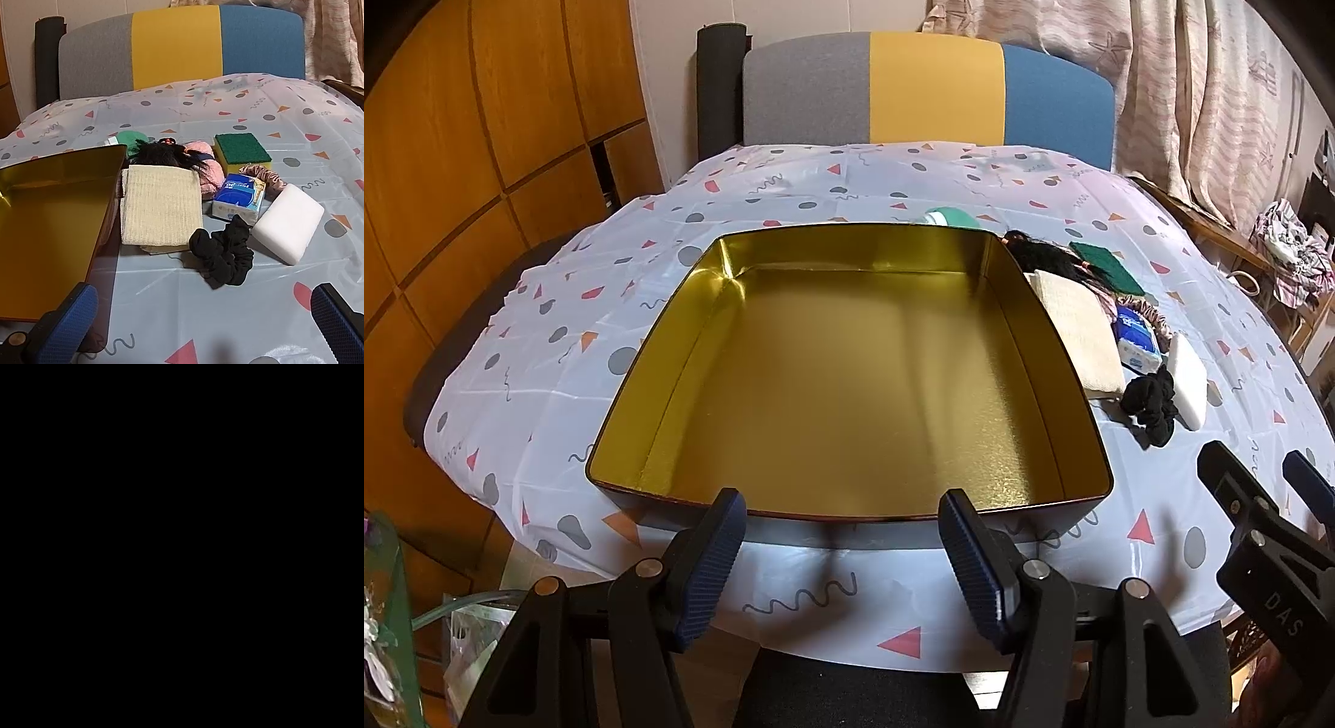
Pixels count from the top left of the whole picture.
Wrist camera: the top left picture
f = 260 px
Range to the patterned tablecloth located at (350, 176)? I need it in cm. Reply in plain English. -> It's about 34.5 cm away.
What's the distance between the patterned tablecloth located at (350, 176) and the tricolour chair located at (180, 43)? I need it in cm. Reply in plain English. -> My estimate is 88.4 cm.
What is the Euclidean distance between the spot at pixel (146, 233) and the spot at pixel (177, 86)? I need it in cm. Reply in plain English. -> They're about 85.5 cm apart.
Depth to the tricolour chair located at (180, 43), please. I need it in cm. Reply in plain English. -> I'd say 96.2 cm.
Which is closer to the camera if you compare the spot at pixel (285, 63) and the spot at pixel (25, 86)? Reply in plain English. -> the spot at pixel (285, 63)
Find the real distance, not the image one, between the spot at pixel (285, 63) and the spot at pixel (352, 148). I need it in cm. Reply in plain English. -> Best guess: 69.5 cm.
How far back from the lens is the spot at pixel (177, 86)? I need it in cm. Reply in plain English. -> Maybe 98.0 cm.
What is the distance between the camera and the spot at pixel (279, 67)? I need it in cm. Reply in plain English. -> It's about 97.0 cm away.
